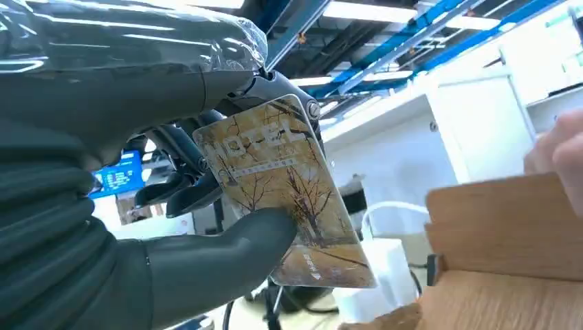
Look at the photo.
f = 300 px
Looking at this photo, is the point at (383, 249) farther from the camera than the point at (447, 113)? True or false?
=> False
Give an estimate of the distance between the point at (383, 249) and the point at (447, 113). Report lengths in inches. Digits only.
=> 6.7
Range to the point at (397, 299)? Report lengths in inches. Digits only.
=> 10.4
